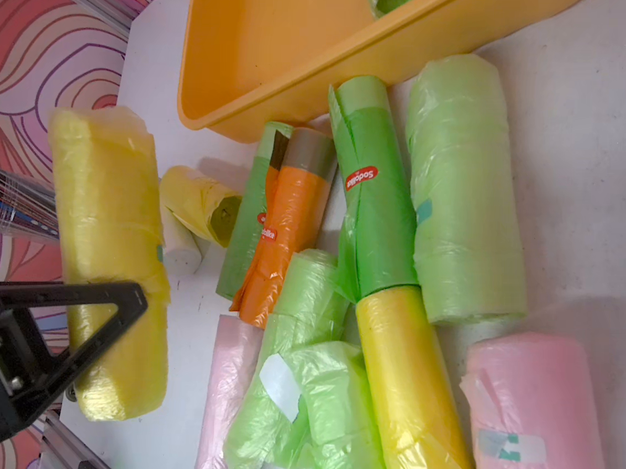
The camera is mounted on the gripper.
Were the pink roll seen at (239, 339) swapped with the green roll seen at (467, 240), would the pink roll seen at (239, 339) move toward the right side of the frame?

Yes.

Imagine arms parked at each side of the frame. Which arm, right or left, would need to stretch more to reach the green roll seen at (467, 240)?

Left.

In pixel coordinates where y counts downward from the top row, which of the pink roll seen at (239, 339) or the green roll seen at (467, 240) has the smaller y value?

The green roll.

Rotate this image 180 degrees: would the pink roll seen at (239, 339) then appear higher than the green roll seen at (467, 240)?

Yes.

